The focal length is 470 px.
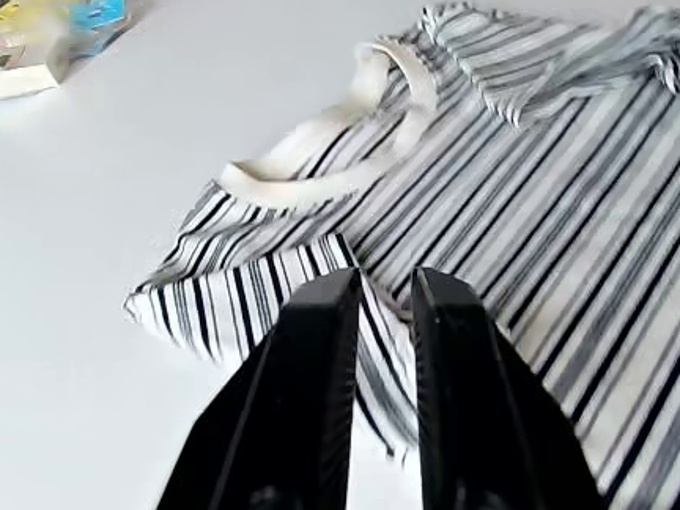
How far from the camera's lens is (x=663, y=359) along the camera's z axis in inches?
6.10

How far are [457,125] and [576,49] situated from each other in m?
0.09

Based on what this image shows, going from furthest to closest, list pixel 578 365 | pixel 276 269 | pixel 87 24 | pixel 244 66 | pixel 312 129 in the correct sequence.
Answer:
pixel 87 24, pixel 244 66, pixel 312 129, pixel 276 269, pixel 578 365

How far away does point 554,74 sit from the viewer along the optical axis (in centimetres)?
27.1

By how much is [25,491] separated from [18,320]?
0.362ft

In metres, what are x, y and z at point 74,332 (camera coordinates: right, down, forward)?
(-0.141, 0.042, 0.277)

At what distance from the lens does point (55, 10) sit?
1.766 feet

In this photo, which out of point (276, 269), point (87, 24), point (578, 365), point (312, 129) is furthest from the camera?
point (87, 24)

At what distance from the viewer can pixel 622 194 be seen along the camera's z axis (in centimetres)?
20.3

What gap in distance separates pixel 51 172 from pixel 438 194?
0.32 meters

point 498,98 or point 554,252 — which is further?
point 498,98

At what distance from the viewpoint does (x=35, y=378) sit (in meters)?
0.27

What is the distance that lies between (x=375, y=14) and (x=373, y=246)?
0.857 feet

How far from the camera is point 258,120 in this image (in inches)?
14.04

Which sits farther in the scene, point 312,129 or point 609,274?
point 312,129

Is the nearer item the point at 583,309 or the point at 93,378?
the point at 583,309

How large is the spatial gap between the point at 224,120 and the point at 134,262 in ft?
0.43

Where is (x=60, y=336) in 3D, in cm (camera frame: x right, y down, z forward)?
(-14.9, 4.4, 27.9)

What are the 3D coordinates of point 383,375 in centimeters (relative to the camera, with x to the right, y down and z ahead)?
(1.7, 4.7, 18.5)

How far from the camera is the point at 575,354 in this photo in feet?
0.55

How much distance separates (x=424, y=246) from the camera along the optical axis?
225mm

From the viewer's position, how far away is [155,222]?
0.32 meters

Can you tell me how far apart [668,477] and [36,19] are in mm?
636
